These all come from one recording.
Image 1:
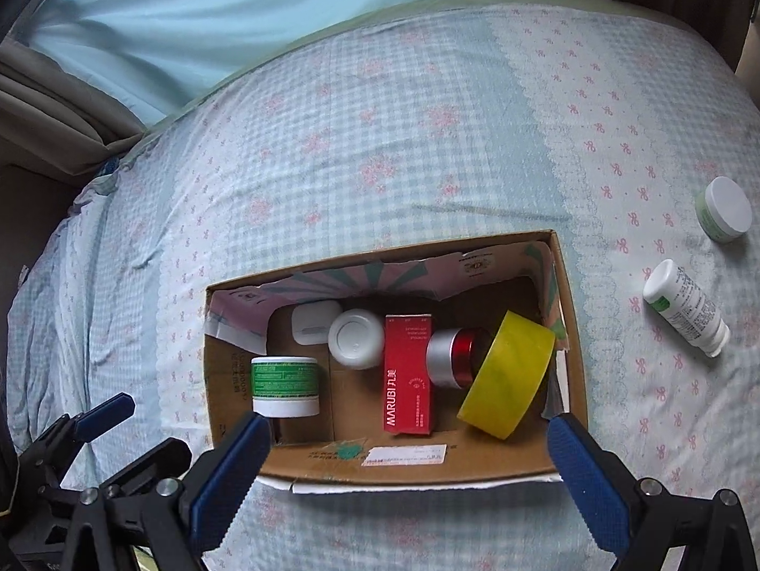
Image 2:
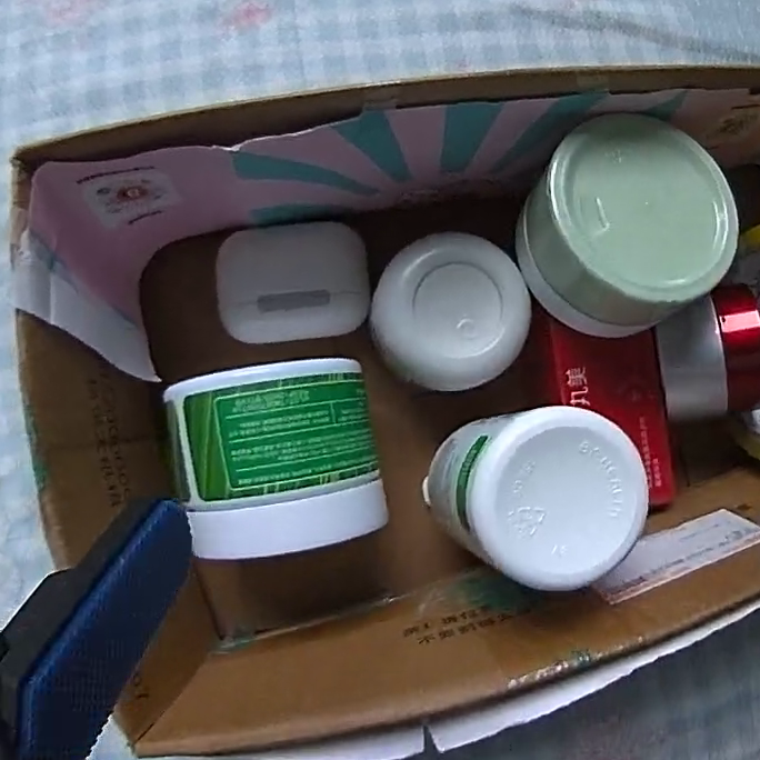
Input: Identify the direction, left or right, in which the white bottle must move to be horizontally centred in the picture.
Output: left
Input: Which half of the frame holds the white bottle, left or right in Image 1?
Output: right
